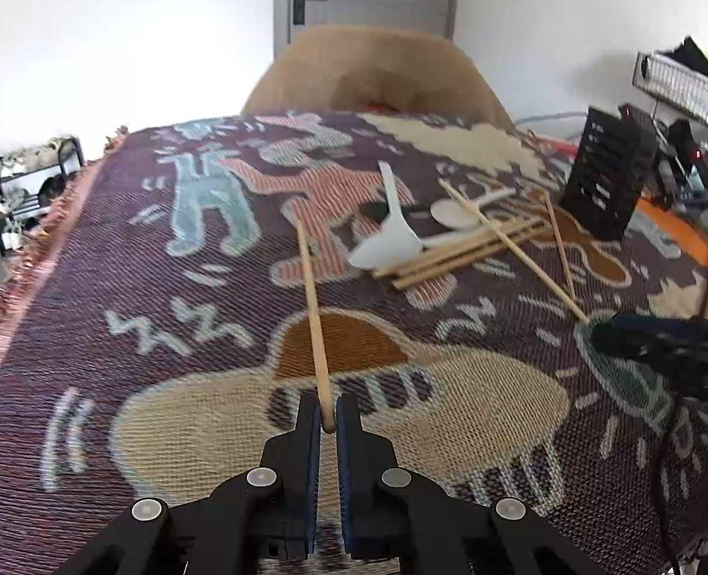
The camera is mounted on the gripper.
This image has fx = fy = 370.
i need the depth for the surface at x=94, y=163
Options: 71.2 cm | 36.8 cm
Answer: 36.8 cm
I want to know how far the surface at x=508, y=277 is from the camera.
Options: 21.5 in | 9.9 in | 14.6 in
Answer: 9.9 in
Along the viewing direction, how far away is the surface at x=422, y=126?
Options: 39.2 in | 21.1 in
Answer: 21.1 in
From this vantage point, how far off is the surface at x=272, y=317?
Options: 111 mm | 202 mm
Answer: 202 mm
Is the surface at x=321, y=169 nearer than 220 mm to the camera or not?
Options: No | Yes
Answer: No
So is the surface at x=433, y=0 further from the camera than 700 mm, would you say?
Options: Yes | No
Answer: Yes
